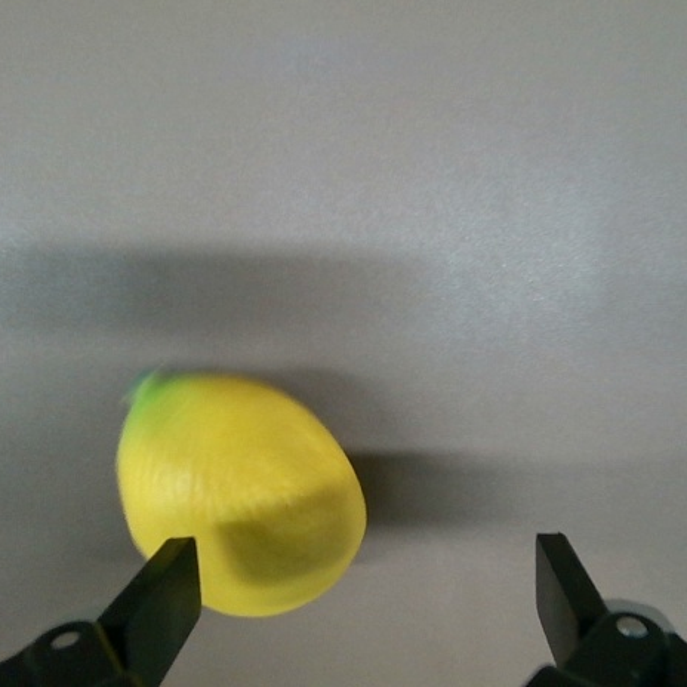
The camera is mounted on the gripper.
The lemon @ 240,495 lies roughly 3.9 cm from the fingertips.
